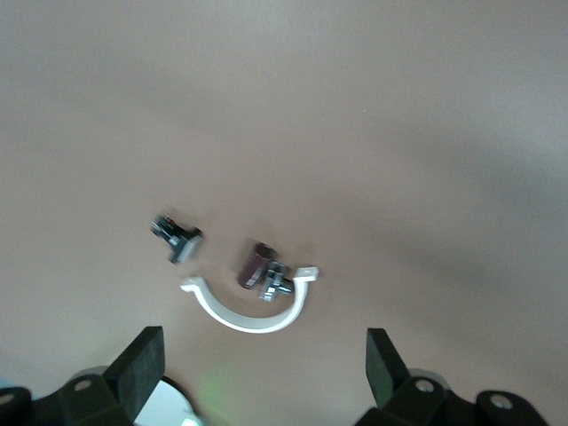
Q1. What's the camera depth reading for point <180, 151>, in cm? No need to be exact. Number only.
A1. 43

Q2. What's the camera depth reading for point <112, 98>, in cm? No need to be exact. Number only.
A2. 42

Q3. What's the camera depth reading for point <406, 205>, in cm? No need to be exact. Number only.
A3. 40

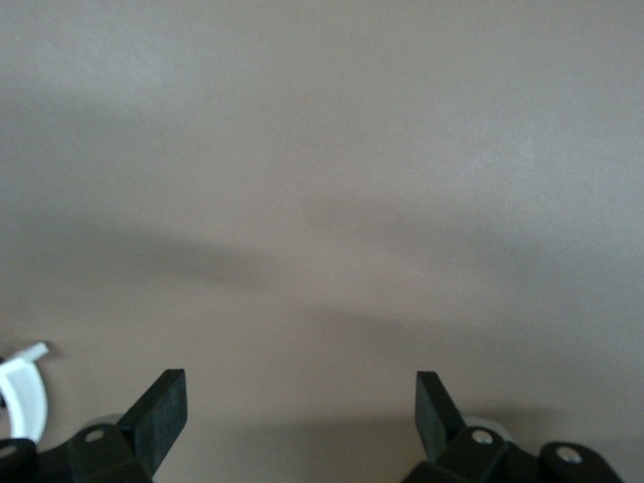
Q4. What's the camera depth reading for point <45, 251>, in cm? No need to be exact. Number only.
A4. 27

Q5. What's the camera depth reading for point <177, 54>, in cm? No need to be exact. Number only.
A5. 24

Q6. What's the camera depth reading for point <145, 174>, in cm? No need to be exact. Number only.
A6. 26

